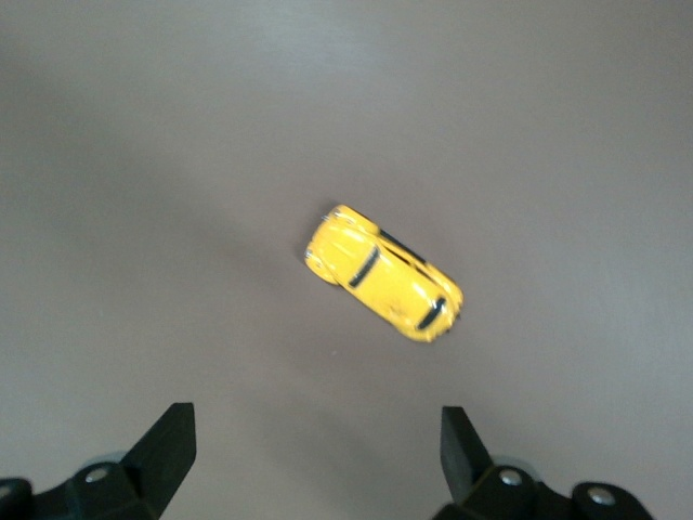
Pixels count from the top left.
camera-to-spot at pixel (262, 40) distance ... 10 inches
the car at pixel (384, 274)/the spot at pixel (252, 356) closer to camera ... the car at pixel (384, 274)
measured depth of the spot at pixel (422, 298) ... 10 inches
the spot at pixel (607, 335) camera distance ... 11 inches
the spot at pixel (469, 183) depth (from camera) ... 11 inches
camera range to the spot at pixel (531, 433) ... 11 inches
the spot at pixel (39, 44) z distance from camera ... 11 inches
